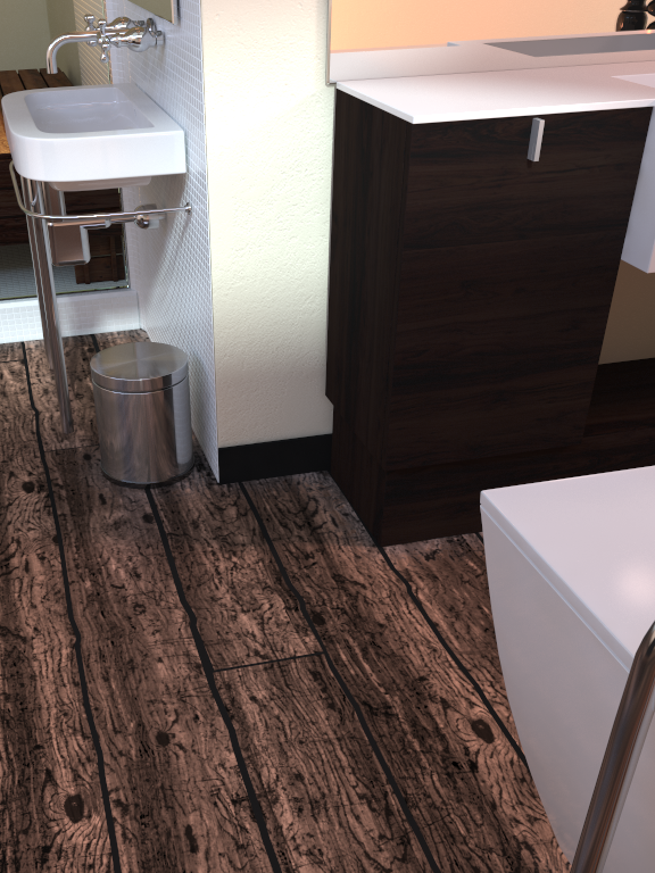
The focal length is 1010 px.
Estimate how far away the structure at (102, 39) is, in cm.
214.3
